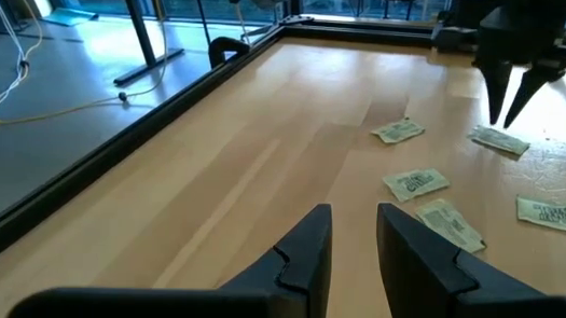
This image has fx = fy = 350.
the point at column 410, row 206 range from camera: 31 cm
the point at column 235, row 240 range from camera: 29 cm
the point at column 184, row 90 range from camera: 49 cm
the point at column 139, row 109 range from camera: 202 cm
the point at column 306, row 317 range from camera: 6 cm
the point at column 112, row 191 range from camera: 35 cm
